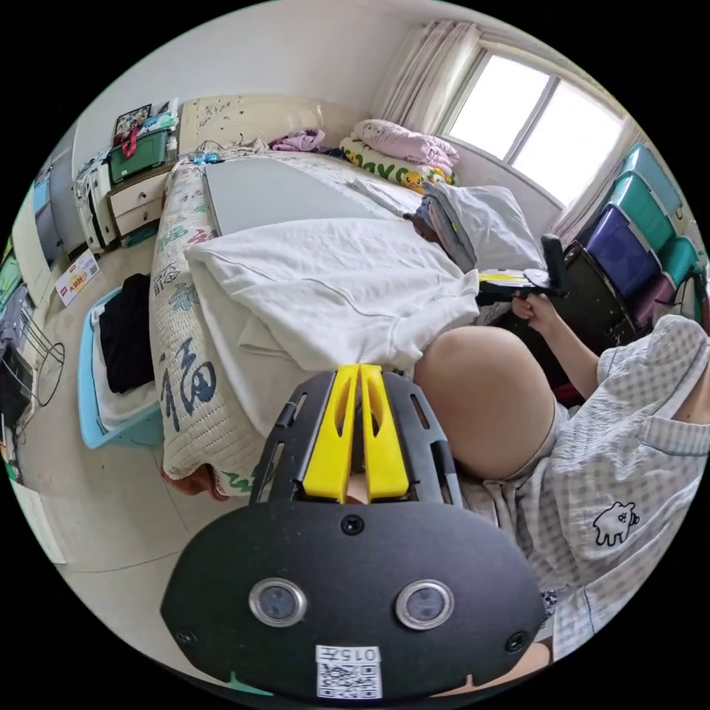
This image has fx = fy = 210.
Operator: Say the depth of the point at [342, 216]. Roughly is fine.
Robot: 530 mm from the camera.
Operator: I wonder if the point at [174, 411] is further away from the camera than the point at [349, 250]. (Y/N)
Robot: N
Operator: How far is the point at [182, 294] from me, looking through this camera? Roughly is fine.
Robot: Its depth is about 259 mm.
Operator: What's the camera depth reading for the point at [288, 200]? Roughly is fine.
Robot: The point at [288, 200] sits about 519 mm away.
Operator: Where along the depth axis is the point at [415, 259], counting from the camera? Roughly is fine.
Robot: Close to 419 mm.
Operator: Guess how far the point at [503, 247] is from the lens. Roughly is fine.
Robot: It's 475 mm away.
